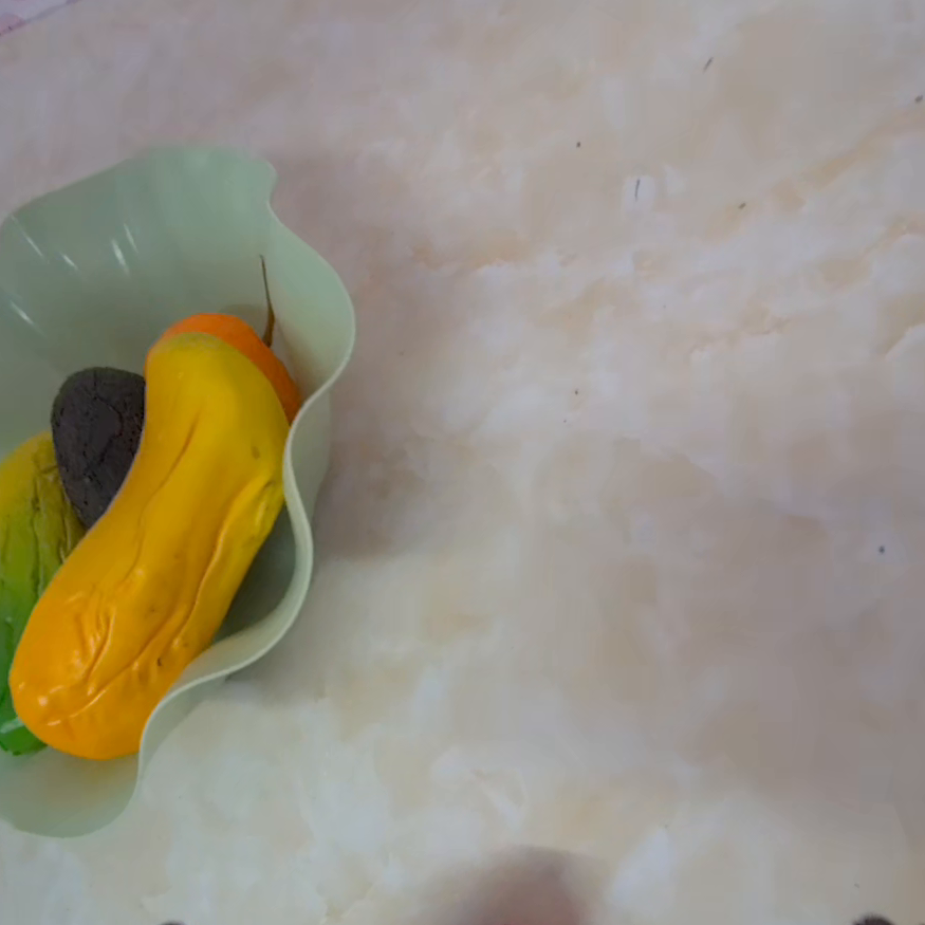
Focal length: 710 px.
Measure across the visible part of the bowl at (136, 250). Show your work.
Actual size ≈ 21.7 cm
Edges: (40, 833), (164, 148)
Apparent size = sqrt((164 - 40)^2 + (833 - 148)^2) = 696 px
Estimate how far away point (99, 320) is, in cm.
29.7
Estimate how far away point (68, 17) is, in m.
0.444
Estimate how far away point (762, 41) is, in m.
0.242
